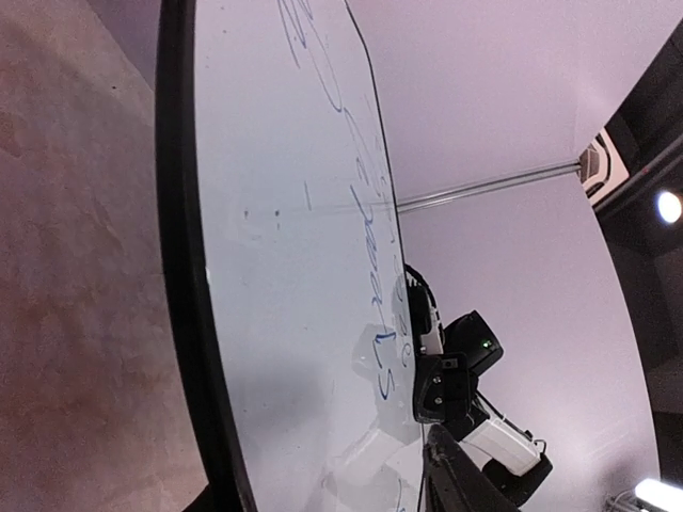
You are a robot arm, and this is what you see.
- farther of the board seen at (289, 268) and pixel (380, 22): Pixel (380, 22).
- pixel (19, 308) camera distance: 5.8 inches.
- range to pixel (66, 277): 7.6 inches.
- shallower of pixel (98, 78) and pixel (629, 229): Pixel (98, 78).
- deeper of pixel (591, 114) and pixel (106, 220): Pixel (591, 114).
